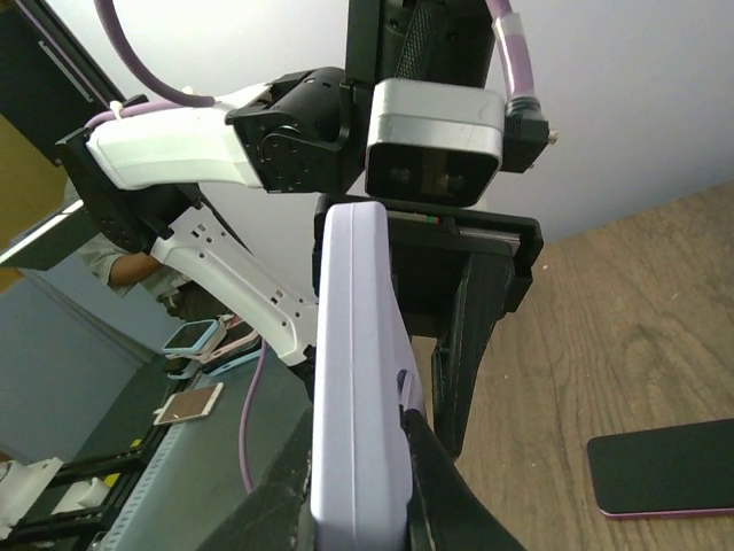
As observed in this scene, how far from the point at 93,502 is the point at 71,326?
9.257ft

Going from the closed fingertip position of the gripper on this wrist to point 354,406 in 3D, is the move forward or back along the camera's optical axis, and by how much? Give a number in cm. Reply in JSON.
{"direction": "back", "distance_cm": 3.2}

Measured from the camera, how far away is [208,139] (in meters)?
0.315

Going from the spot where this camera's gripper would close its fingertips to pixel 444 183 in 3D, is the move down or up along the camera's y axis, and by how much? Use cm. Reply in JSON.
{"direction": "up", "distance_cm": 6.8}

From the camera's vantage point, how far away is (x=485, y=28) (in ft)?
0.652

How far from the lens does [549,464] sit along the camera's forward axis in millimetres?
413

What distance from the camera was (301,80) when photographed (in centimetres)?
30.1

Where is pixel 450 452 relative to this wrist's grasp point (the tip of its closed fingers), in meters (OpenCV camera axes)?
(0.029, 0.028, 0.062)

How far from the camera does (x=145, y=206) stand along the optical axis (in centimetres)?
42.2

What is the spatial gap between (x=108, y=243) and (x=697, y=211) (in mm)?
1298

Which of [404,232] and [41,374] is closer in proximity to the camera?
[404,232]

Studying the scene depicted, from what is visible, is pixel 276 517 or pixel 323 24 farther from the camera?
pixel 323 24

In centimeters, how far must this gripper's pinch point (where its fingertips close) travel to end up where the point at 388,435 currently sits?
3.6

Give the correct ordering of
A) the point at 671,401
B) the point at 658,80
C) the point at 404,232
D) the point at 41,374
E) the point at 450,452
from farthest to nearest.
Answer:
the point at 41,374 → the point at 658,80 → the point at 671,401 → the point at 404,232 → the point at 450,452

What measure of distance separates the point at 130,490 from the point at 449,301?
774 mm

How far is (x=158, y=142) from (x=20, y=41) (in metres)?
0.644

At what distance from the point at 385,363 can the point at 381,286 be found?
0.052 feet

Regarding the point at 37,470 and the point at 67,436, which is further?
the point at 67,436

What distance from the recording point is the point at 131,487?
0.752m

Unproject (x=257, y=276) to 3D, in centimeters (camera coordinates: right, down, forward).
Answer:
(-11.4, 0.1, 47.6)

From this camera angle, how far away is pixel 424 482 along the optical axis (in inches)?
2.44

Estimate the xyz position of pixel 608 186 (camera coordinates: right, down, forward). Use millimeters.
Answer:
(365, -133, 665)

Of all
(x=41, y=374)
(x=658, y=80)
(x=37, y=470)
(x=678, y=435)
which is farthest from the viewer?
(x=41, y=374)

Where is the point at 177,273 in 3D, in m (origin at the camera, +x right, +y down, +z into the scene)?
(-0.650, -0.006, 1.546)

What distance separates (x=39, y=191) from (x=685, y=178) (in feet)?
11.053

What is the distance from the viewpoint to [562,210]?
27.60 inches

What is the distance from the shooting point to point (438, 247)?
18.4 centimetres
